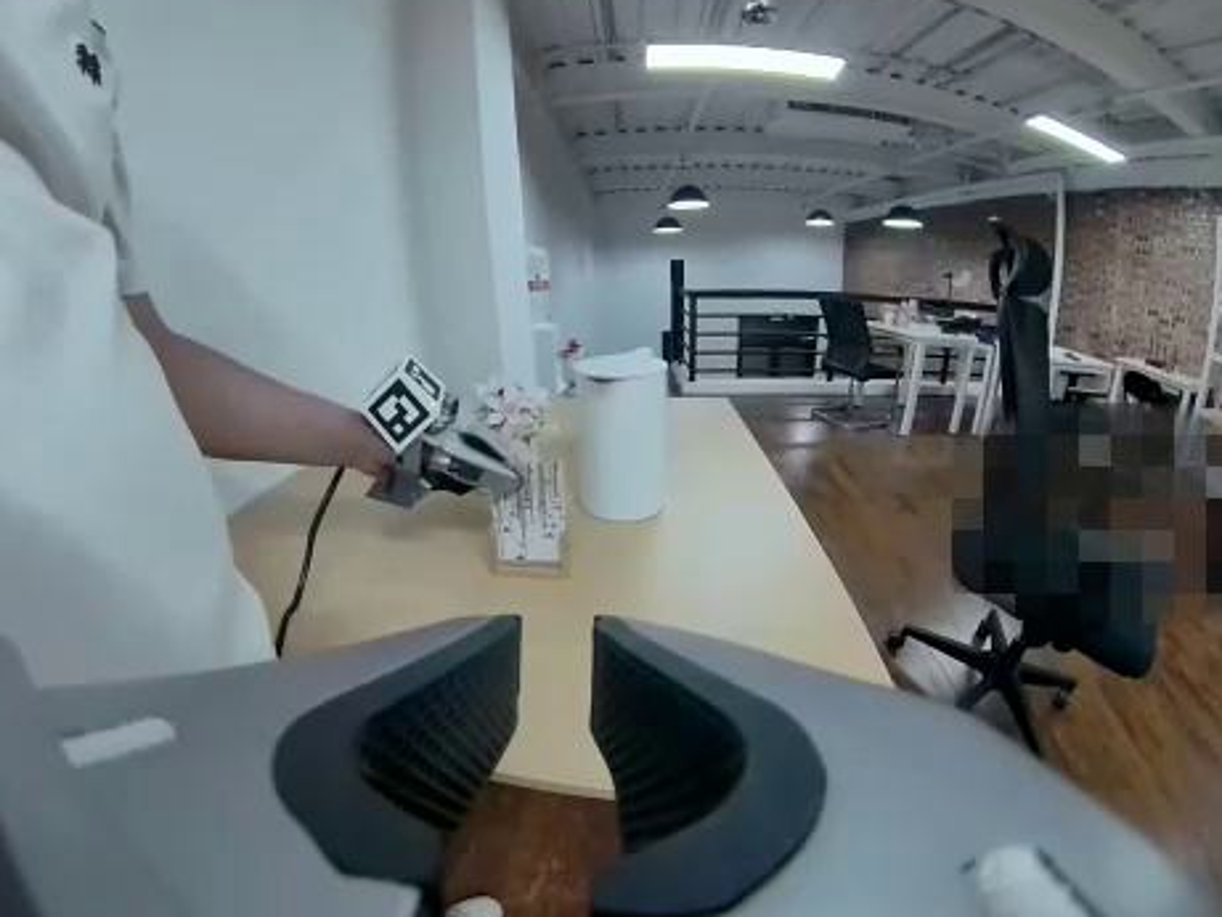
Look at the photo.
The small light-wood card holder measures 8.7 centimetres across.
Seen from the camera, the small light-wood card holder lies at a depth of 48.8 centimetres.
